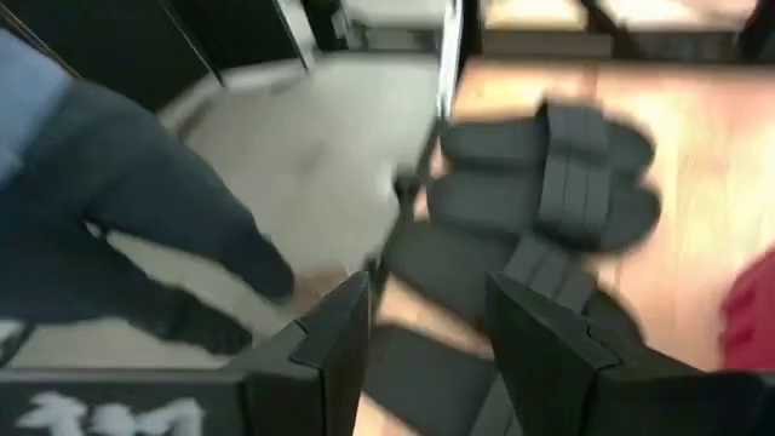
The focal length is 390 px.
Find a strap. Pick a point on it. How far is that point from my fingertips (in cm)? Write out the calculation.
Where the fingertips would meet: at (427, 287), depth ≈ 10.9 cm
Strap: at (577, 181), depth ≈ 39.8 cm
Ahead = object depth - fingertip depth = 39.8 - 10.9 = 28.9 cm
Right of the fingertips ≈ 18.0 cm
Down from the fingertips ≈ -5.8 cm
Distance = √(ahead² + right² + down²) = √(28.9² + 18.0² + (-5.8)²) = 34.5 cm
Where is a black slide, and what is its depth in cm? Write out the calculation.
Pixel: (506, 144)
Edges: (444, 132), (649, 142)
Size in pixels = √((649 - 444)² + (142 - 132)²) = 205 px
True size ≈ 23.3 cm
Depth = focal length × true size / size in pixels = 390 × 23.3 / 205 = 44.3 cm
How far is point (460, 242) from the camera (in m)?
0.417
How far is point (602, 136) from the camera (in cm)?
43.0
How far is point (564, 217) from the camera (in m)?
0.382
